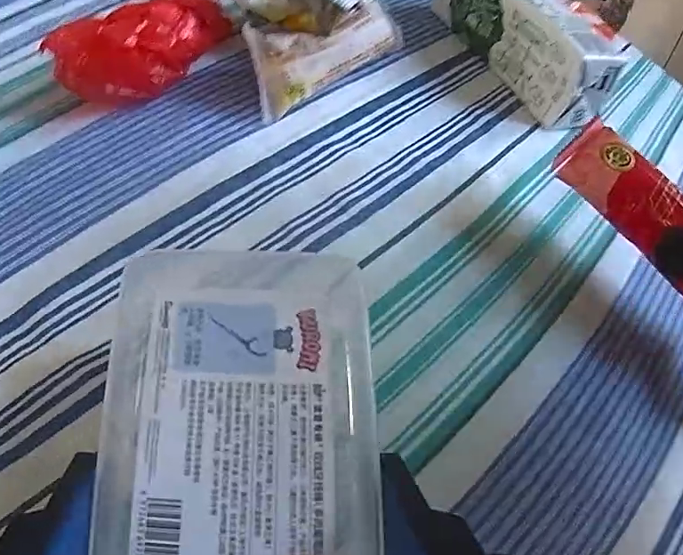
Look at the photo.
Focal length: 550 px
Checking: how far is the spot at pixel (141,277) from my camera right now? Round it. The estimated depth of the spot at pixel (141,277) from the camera is 5 inches.
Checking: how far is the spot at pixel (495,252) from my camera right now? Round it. The estimated depth of the spot at pixel (495,252) from the camera is 8 inches.
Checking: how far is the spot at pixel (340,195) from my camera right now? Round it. The estimated depth of the spot at pixel (340,195) from the camera is 8 inches.
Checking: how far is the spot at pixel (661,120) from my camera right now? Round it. The estimated depth of the spot at pixel (661,120) from the camera is 11 inches.
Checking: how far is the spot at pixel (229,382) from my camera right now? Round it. The estimated depth of the spot at pixel (229,382) from the camera is 4 inches.
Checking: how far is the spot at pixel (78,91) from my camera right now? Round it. The estimated depth of the spot at pixel (78,91) from the camera is 8 inches.
